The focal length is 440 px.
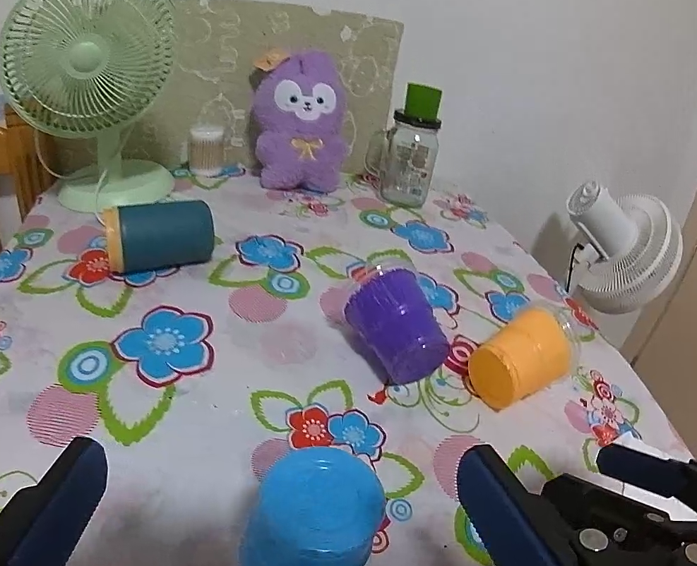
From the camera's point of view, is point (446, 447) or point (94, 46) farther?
point (94, 46)

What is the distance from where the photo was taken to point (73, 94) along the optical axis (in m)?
0.375

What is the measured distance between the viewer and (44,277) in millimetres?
367

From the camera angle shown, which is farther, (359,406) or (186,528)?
(359,406)

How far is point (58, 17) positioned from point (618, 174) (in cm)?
117.7

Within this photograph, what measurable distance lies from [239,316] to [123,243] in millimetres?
133

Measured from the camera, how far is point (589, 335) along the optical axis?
465 mm

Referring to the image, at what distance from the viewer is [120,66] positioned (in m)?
0.387

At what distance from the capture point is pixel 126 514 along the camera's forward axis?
20.3cm

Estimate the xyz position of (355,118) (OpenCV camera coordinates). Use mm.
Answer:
(19, -284, 713)

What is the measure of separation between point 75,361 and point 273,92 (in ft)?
1.541

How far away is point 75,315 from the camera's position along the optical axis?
0.331m

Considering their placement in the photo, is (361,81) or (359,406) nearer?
(359,406)

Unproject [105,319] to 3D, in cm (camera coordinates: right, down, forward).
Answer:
(-21.1, 3.0, 33.7)

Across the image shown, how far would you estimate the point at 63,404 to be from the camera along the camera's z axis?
0.831 ft

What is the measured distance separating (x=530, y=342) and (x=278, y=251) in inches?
11.23

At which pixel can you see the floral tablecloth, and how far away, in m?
[169, 447], 0.250 m

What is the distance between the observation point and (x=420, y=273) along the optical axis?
49.9cm
